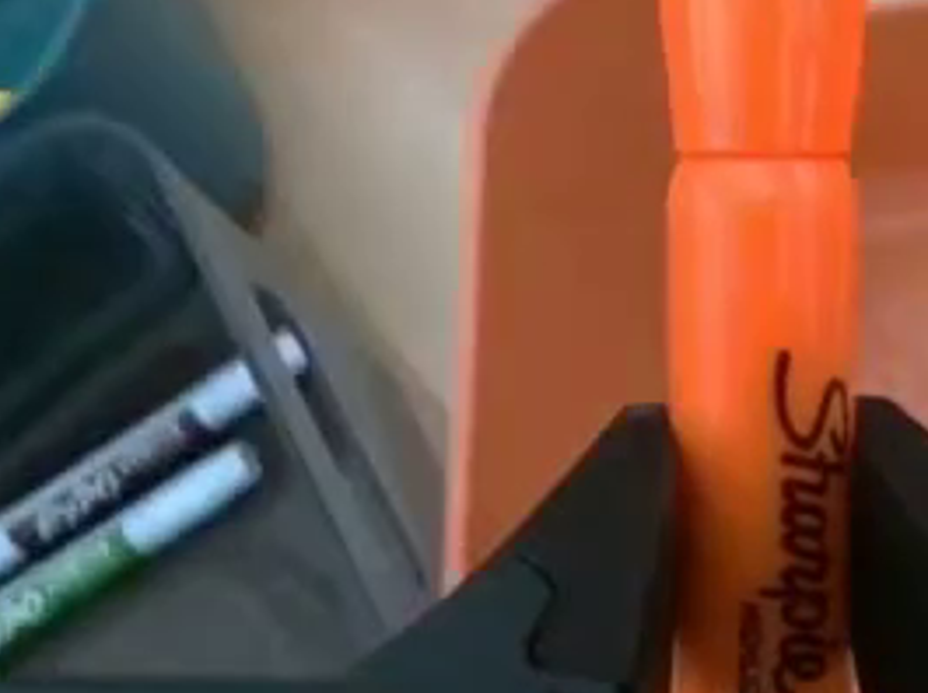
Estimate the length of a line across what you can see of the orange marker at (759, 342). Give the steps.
True size ≈ 1.6 cm
Endpoints: (667, 342), (856, 342)
Apparent size = 856 - 667 = 189 px
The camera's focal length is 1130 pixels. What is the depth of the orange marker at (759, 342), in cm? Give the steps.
Distance from the camera = focal length * true size / apparent size = 1130 * 1.6 / 189 = 9.6 cm
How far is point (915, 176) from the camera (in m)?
0.22
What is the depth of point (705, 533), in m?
0.09
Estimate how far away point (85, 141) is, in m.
0.20
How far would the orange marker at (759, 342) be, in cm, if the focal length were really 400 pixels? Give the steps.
Distance from the camera = focal length * true size / apparent size = 400 * 1.6 / 189 = 3.4 cm
